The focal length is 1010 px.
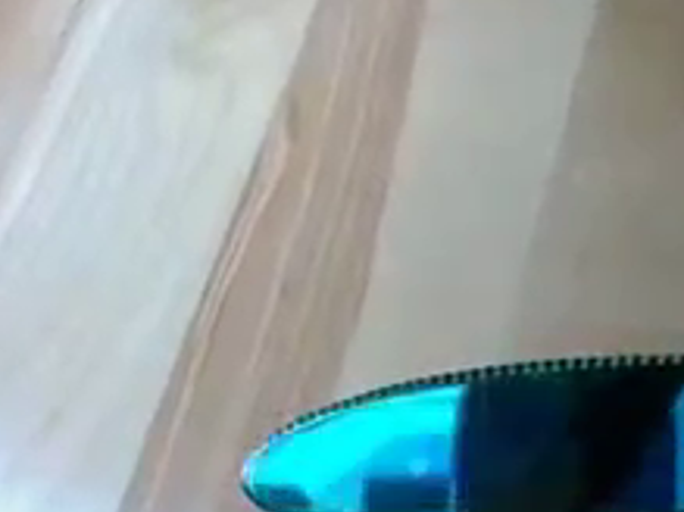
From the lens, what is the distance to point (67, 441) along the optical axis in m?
0.149

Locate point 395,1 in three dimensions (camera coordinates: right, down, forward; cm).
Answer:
(0.9, -3.9, 16.0)

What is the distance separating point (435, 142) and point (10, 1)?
0.097 m

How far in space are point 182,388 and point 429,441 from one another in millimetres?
41

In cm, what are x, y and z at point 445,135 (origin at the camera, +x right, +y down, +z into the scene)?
(1.5, -1.7, 14.3)

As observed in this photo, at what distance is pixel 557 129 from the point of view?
0.135 m

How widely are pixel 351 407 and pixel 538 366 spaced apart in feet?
0.079

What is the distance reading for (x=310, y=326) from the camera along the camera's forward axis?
13.9 cm

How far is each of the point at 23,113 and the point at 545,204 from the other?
9.7 cm

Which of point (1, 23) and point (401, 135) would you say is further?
point (1, 23)

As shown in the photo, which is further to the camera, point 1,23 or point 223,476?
point 1,23

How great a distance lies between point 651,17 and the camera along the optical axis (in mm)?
137

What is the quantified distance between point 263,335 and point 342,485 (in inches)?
1.11

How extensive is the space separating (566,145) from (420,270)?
1.01 inches

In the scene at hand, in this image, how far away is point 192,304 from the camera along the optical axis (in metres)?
0.150

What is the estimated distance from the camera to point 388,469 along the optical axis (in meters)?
0.118

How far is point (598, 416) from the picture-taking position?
109 millimetres

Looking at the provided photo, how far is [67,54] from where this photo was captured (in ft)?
0.618

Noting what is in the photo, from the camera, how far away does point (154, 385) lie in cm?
14.6

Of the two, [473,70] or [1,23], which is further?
[1,23]

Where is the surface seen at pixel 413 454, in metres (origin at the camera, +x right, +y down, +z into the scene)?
(0.008, 0.023, 0.117)
